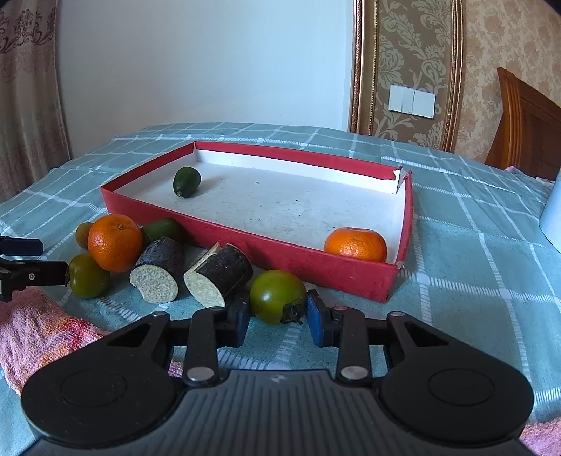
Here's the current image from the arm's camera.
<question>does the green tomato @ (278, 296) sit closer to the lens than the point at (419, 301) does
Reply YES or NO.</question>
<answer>YES</answer>
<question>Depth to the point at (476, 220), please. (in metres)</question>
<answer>0.265 metres</answer>
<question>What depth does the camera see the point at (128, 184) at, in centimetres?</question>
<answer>29.1 centimetres</answer>
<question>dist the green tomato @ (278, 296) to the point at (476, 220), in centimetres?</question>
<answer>29.3 centimetres</answer>
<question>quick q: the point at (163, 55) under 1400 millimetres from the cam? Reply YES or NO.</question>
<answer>YES</answer>
